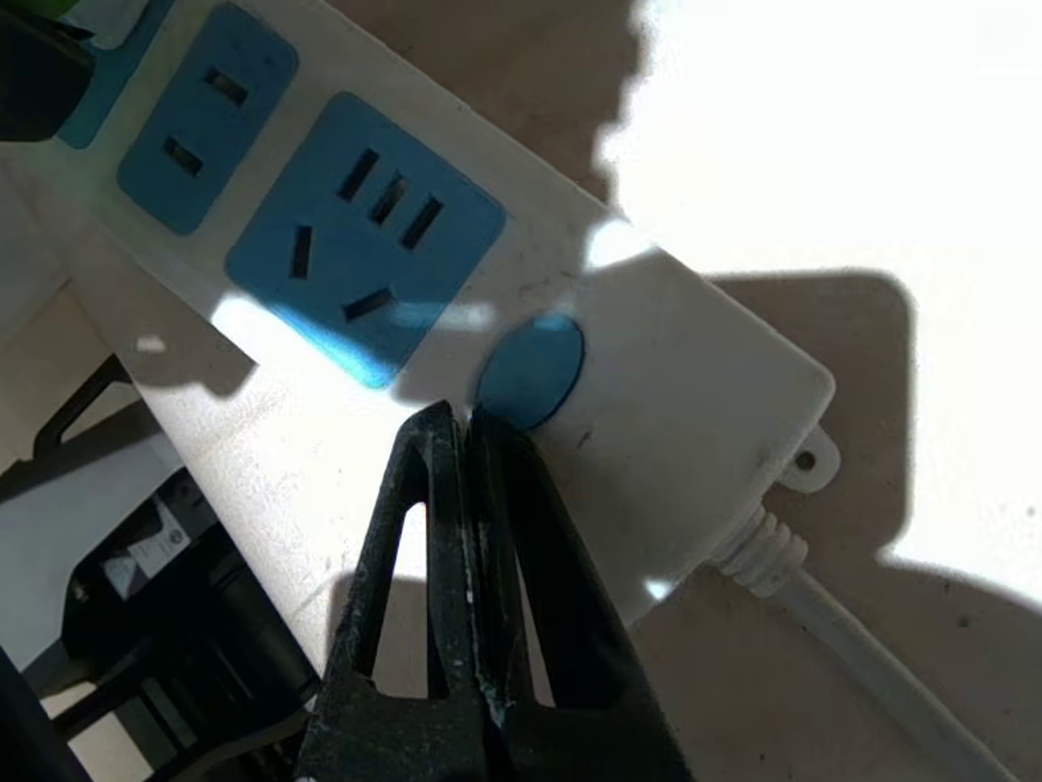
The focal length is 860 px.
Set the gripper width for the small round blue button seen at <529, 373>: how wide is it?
Around 1.3 cm
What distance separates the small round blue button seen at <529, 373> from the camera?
Around 12.9 cm
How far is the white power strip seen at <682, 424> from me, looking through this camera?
Around 12.3 cm
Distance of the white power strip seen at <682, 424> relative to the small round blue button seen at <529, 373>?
Around 2.3 cm
